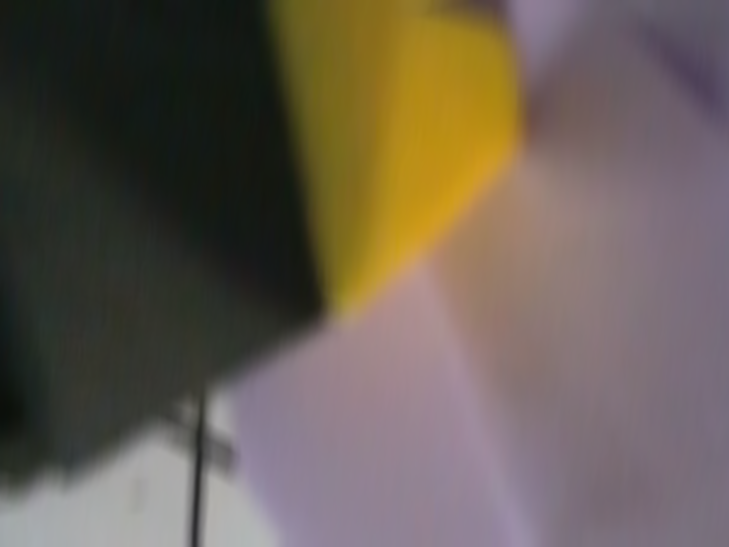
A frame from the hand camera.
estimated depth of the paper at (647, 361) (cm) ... 12
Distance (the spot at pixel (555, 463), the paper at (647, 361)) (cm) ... 2
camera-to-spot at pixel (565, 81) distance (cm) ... 12
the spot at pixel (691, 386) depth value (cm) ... 11
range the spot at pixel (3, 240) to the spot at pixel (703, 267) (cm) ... 8
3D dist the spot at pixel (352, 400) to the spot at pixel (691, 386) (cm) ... 6
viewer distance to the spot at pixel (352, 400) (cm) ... 15
